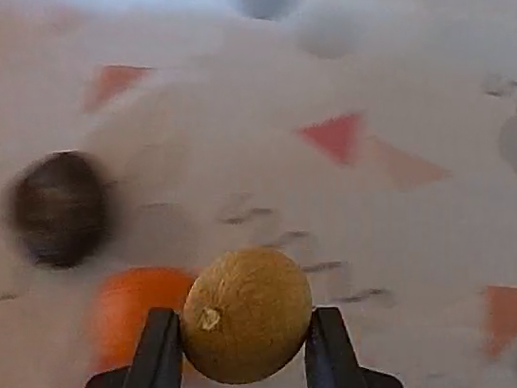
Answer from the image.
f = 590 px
Query: If the photo were a map with north at the top, would the small round tan-brown fruit at 248,316 be south of the dark round fruit at 58,209?
[A] yes
[B] no
Result: [A]
Query: If a scanner read this picture from top to bottom, which of the dark round fruit at 58,209 or the small round tan-brown fruit at 248,316 would get scanned first?
[A] the dark round fruit
[B] the small round tan-brown fruit
Result: [A]
Query: If I exchange the positions of the small round tan-brown fruit at 248,316 and the dark round fruit at 58,209, which way does the dark round fruit at 58,209 travel in this photo, right or left?
[A] left
[B] right
Result: [B]
Query: To drag a cursor across this photo from the dark round fruit at 58,209 to the small round tan-brown fruit at 248,316, which way would you move the mouse, right or left?
[A] right
[B] left
Result: [A]
Query: A robot reported the dark round fruit at 58,209 as the less distant object compared with the small round tan-brown fruit at 248,316. Was that report accurate?
[A] yes
[B] no
Result: [B]
